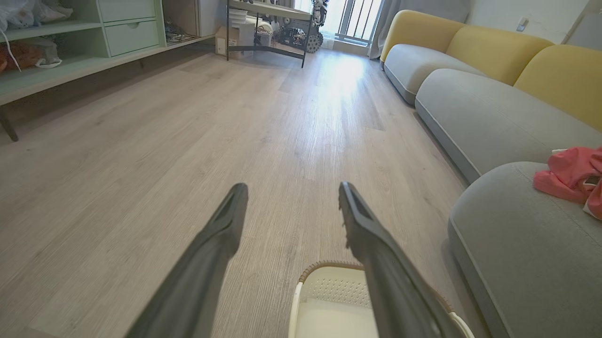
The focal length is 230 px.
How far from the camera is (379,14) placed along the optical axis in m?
3.180

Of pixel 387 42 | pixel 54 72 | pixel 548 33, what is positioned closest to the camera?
pixel 54 72

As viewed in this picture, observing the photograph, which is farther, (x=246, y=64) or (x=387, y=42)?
(x=387, y=42)

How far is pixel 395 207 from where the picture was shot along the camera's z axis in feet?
2.763

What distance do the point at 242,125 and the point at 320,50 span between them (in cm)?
250.7

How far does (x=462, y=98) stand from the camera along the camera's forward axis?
1157 mm

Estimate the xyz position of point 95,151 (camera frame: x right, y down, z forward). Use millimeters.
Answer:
(-751, -38, 828)

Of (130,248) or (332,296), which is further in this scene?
(130,248)

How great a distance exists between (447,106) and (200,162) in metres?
1.283

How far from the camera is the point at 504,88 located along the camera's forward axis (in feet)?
4.017

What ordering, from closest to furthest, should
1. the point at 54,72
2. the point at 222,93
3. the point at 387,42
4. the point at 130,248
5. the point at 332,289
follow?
the point at 332,289 → the point at 130,248 → the point at 54,72 → the point at 222,93 → the point at 387,42

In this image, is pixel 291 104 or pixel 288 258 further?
pixel 291 104

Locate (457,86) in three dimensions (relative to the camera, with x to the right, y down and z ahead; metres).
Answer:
(0.872, -0.415, 1.244)

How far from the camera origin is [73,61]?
1013 millimetres

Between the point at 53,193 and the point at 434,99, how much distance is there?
5.884ft

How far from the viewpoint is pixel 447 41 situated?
244.8cm

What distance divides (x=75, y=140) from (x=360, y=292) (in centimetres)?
112.6

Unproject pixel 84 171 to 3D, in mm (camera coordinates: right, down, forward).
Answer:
(-712, 33, 743)

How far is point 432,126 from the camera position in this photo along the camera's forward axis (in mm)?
1374

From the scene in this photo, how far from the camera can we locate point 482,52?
6.200ft

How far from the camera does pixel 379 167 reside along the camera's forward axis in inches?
41.35

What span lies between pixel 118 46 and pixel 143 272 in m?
1.179

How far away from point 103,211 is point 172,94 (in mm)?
878
